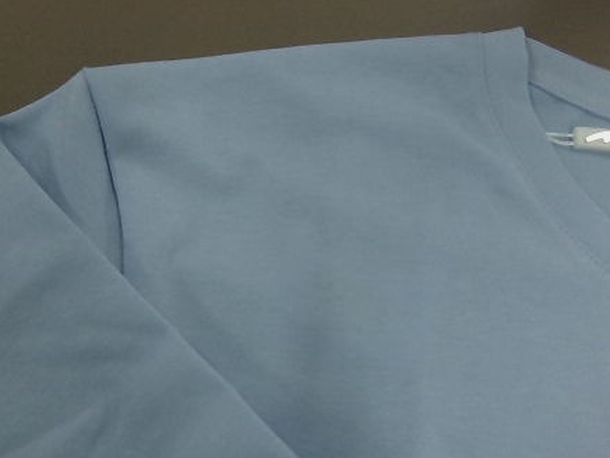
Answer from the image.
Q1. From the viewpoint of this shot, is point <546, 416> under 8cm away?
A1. no

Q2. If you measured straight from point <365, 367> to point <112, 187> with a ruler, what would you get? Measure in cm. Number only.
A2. 10.0

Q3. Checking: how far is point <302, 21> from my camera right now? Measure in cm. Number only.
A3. 25.5

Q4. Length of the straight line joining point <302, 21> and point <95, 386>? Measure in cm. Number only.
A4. 15.7

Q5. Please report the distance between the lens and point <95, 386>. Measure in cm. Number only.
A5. 18.2

